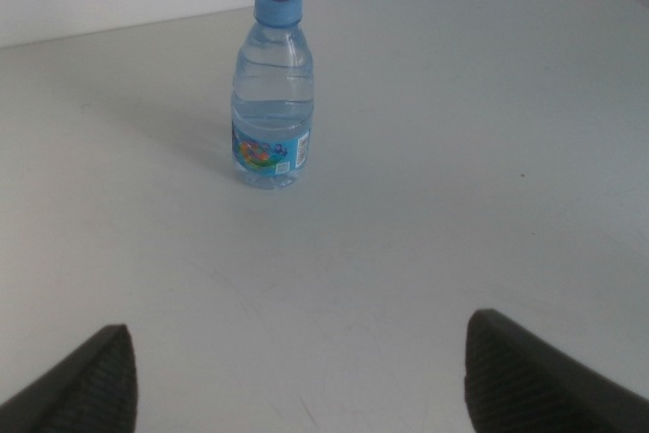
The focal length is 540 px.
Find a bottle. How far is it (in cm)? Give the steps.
Location: (273, 119)
Edge pixels: (231, 94), (313, 94)
Apparent span = 313 - 231 = 82 px
Actual span: about 6.3 cm
Depth = focal length * actual span / apparent span = 540 * 6.3 / 82 = 41.5 cm
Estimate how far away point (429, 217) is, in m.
0.465
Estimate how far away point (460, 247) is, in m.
0.446
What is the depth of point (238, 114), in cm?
42.0
